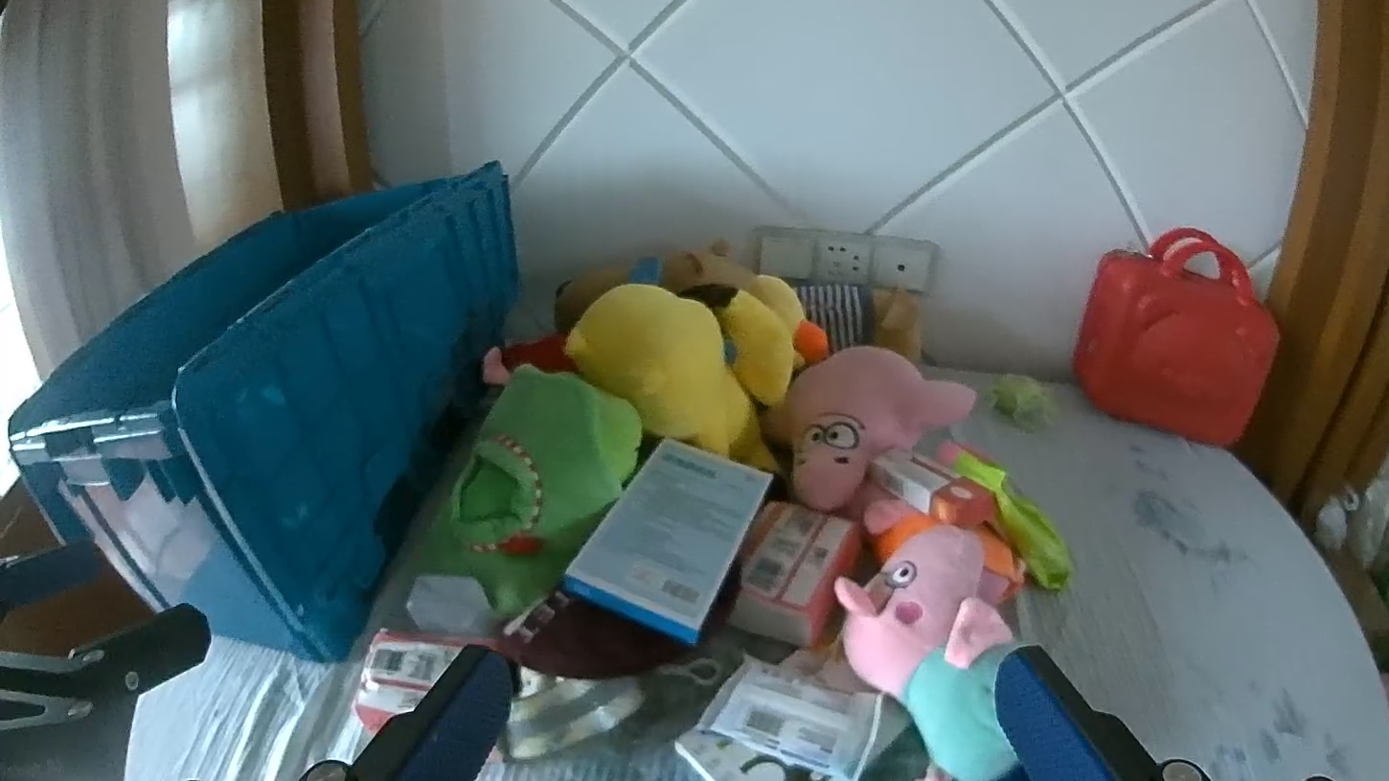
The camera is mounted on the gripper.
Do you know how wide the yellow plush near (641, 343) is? about 3.8 inches
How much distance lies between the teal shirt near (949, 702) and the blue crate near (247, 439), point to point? about 18.5 inches
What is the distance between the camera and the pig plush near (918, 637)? about 14.8 inches
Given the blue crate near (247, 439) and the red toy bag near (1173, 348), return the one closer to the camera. the blue crate
